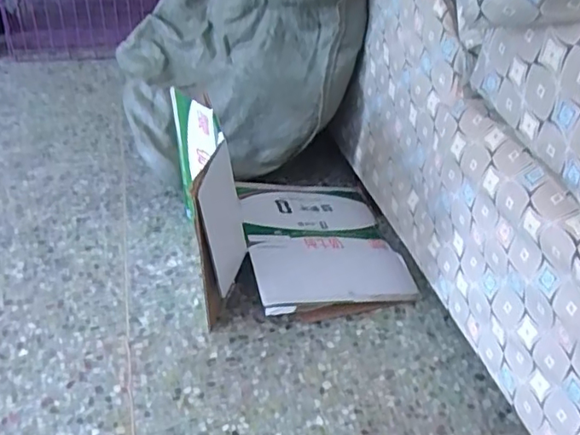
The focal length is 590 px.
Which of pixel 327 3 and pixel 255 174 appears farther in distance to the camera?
pixel 255 174

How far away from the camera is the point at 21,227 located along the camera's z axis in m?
1.315

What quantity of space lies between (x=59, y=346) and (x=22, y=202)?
19.08 inches

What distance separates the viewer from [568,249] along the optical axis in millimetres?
733

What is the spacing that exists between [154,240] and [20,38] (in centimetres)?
139.2

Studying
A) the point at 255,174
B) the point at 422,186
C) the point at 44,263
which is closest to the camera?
the point at 422,186

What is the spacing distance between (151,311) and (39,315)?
20.4 centimetres

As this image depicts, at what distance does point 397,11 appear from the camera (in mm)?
1105

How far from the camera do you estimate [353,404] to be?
99.3 centimetres

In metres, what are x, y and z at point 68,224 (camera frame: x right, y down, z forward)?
(-0.496, 0.016, 1.331)

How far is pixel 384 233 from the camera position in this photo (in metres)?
1.336

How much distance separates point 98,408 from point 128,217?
0.516 m

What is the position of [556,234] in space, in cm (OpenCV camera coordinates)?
(33.7, 2.2, 75.1)

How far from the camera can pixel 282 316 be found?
1114 millimetres

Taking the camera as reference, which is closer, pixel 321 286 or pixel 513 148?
pixel 513 148

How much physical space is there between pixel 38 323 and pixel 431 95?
0.818 metres

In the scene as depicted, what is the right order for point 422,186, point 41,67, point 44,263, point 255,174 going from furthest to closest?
point 41,67 → point 255,174 → point 44,263 → point 422,186

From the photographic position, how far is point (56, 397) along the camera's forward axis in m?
0.989

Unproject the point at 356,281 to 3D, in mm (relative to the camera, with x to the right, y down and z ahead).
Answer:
(130, 123, 1149)

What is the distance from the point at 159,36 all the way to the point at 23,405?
0.887 m

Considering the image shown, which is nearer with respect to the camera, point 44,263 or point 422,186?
point 422,186

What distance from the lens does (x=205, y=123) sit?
1092 millimetres

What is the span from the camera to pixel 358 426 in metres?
0.965
